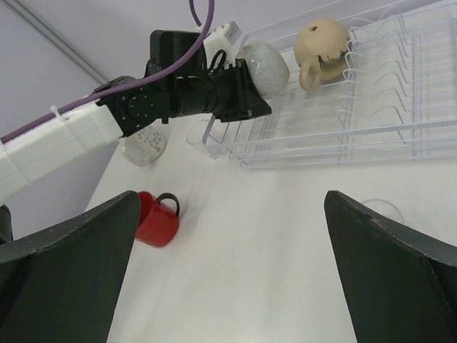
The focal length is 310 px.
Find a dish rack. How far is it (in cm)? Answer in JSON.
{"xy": [410, 99], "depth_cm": 50.5}
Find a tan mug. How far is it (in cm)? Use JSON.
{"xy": [321, 45], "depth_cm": 54.1}
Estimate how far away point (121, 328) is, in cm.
56.3
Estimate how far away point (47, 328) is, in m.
0.078
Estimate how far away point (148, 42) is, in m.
0.863
